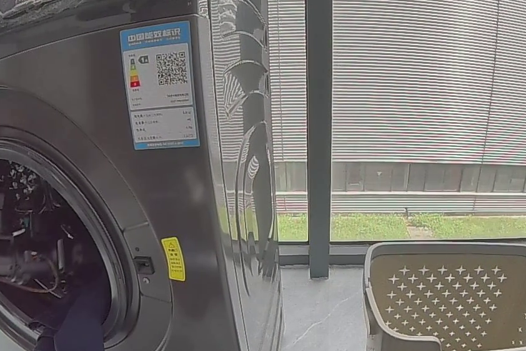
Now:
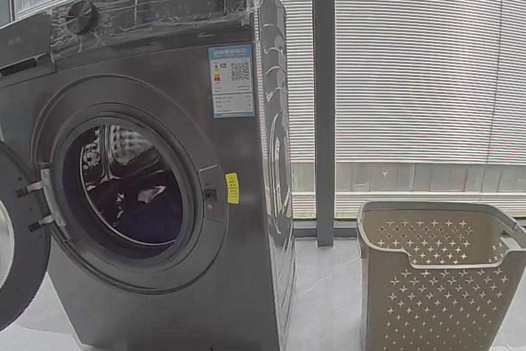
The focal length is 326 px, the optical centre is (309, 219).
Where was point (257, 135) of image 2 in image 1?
[207, 172]
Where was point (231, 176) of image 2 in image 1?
[170, 242]
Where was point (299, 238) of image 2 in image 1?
[287, 266]
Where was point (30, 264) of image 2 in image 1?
out of view
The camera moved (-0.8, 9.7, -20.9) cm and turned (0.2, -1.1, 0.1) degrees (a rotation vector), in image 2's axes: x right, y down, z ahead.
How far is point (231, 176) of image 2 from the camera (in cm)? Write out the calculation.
In image 1: (170, 242)
Lens distortion: too large to triangulate
Estimated depth ~ 53.8 cm
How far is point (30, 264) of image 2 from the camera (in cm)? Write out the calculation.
In image 1: out of view, so can't triangulate
Estimated depth ~ 55.8 cm
